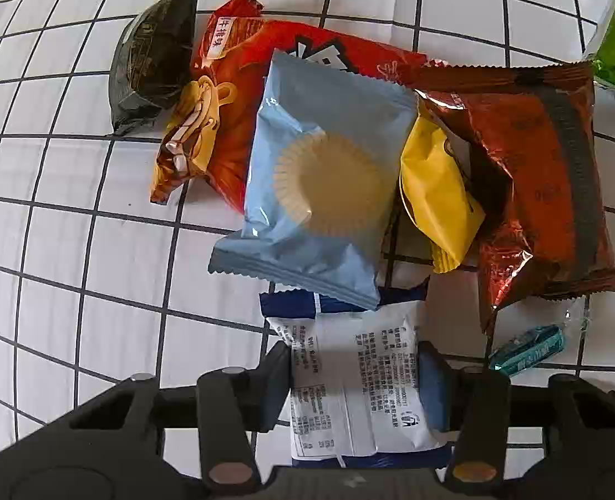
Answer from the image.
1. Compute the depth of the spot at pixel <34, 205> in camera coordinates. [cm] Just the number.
19.0
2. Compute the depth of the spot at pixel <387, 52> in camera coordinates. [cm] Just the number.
15.3
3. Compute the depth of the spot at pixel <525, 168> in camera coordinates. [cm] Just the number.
12.4
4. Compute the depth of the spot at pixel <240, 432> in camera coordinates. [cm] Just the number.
7.4
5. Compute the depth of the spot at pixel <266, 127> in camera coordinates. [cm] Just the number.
13.7
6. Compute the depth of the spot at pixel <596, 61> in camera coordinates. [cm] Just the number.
15.2
